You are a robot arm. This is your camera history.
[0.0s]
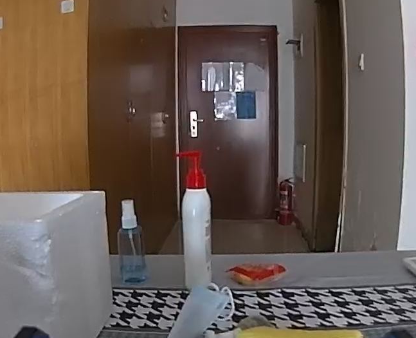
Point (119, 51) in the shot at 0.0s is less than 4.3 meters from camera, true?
yes
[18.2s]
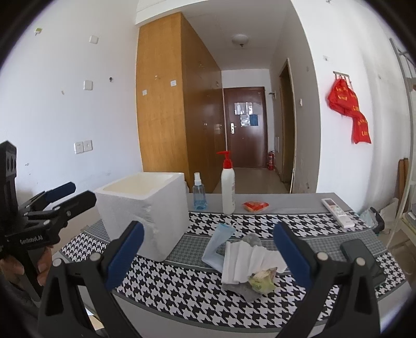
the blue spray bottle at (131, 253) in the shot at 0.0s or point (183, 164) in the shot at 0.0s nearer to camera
the blue spray bottle at (131, 253) in the shot at 0.0s
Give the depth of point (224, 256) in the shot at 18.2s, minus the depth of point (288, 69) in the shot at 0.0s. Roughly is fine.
-3.7 meters
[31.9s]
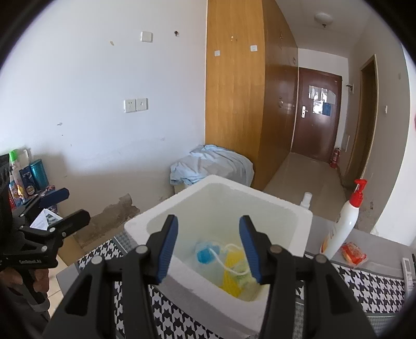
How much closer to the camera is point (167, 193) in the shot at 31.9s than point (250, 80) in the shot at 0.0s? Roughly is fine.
2.6 meters
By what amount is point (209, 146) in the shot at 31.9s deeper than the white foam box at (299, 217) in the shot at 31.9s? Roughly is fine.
about 1.4 meters
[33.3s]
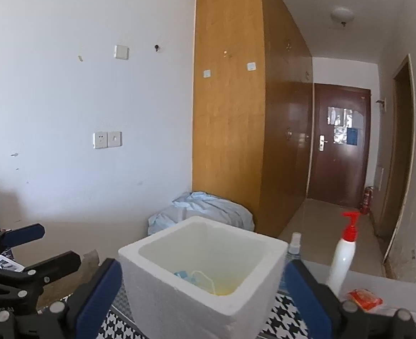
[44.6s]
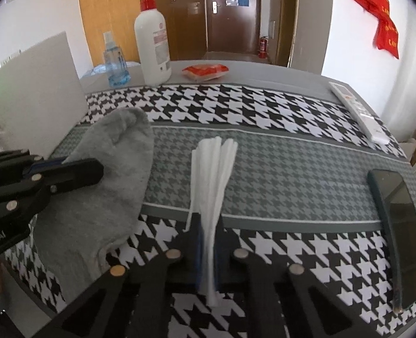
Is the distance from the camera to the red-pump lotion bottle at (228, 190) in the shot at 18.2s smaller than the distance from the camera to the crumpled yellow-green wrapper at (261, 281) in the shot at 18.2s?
no
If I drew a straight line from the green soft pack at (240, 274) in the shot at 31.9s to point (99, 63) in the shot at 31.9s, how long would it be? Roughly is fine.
about 1.1 meters
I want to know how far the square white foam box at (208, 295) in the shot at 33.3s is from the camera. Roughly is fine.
about 0.2 meters
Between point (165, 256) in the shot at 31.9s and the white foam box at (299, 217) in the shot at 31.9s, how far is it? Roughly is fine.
about 0.2 meters
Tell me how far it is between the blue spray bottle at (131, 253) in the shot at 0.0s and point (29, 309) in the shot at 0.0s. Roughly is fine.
about 0.3 meters
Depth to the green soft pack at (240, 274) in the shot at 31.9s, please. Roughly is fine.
about 0.2 meters
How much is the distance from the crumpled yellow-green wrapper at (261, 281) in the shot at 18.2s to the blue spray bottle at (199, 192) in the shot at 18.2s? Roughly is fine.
about 0.4 meters
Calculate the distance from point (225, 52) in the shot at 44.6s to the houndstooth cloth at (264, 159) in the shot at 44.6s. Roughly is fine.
about 3.8 meters
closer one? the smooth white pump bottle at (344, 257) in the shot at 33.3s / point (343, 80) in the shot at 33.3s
the smooth white pump bottle at (344, 257) in the shot at 33.3s
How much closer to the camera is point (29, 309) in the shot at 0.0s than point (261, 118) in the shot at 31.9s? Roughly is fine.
0.9 meters
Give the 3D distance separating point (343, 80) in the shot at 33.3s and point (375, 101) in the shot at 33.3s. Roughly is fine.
about 0.7 meters
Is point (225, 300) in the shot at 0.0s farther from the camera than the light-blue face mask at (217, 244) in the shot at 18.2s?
yes
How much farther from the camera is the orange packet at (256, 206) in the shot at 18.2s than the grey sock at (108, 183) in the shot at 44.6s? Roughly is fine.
0.4 meters
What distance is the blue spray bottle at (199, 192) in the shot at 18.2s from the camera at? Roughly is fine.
about 0.5 meters
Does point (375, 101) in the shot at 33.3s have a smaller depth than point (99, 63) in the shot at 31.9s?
no
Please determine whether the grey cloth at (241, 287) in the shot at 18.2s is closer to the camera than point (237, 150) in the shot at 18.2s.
yes
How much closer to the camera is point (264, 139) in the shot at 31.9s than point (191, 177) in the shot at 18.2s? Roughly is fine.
0.3 meters
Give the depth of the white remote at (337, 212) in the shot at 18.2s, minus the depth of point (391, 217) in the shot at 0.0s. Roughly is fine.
-1.2 meters
